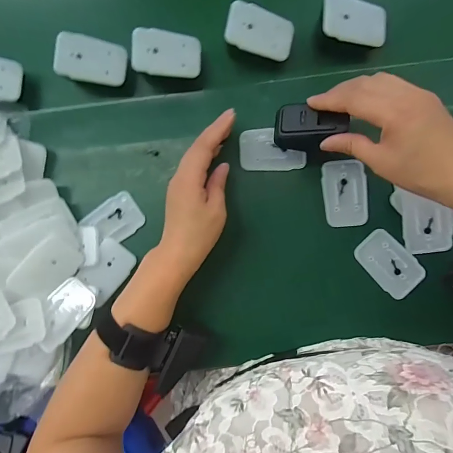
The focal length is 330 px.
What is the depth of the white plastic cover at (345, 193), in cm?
35.3
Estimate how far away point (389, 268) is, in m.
0.35
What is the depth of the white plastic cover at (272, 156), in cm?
35.7
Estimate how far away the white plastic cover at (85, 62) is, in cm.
34.9
